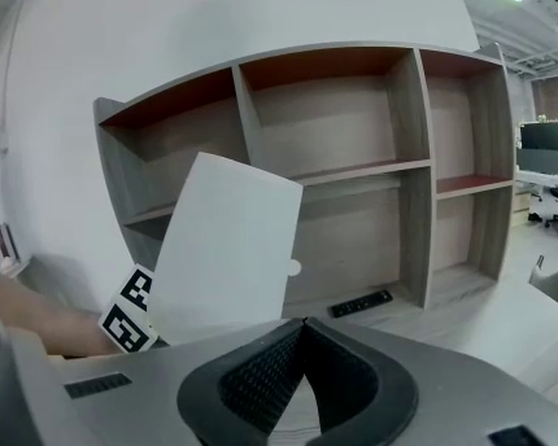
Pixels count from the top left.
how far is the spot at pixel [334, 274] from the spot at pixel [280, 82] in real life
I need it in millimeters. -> 480
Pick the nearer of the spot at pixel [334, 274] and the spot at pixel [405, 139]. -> spot at pixel [405, 139]
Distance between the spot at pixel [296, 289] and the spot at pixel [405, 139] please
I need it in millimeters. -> 462
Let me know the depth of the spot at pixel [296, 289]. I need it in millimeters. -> 526
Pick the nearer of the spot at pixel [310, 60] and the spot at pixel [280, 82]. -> spot at pixel [310, 60]
